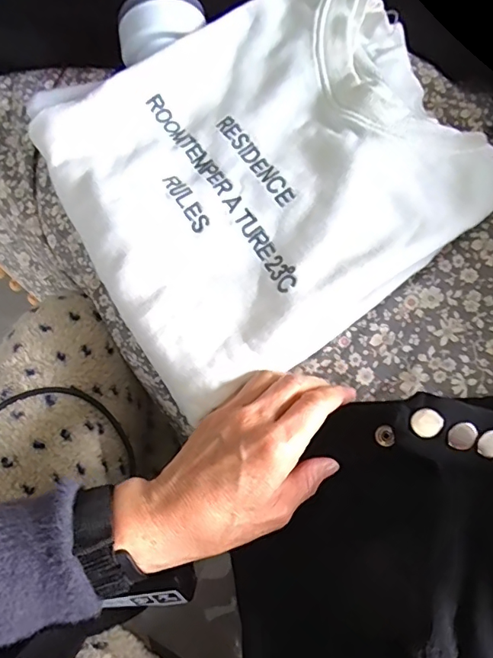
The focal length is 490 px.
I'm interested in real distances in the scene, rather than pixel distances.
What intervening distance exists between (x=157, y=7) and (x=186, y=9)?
0.03 metres

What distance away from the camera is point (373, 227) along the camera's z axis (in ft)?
1.13

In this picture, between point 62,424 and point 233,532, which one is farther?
point 62,424

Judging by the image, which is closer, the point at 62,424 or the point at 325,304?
the point at 325,304

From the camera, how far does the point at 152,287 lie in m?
0.36

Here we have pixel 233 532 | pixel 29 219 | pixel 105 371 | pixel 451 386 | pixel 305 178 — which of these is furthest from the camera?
pixel 29 219

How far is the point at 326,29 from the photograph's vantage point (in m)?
0.42

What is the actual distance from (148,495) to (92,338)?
19.0 cm

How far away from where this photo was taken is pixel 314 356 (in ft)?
1.17

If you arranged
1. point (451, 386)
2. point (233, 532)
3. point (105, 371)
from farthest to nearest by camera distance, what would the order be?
point (105, 371)
point (451, 386)
point (233, 532)

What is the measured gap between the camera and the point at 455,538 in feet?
0.95

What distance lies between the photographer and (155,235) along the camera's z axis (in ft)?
1.19

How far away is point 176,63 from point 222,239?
0.17m

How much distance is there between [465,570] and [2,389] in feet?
1.20

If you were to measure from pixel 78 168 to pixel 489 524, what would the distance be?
0.38 metres

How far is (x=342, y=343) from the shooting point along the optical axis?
0.36 meters

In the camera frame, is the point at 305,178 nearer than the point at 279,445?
No

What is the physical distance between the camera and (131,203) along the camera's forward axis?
36.9cm

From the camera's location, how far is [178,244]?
0.36m

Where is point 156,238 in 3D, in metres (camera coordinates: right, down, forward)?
(-0.066, -0.065, 0.362)

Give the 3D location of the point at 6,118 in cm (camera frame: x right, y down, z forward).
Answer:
(-23.7, -20.5, 49.5)

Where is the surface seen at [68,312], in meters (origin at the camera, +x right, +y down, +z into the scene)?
(-0.154, -0.013, 0.422)

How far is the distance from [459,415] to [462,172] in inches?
6.98
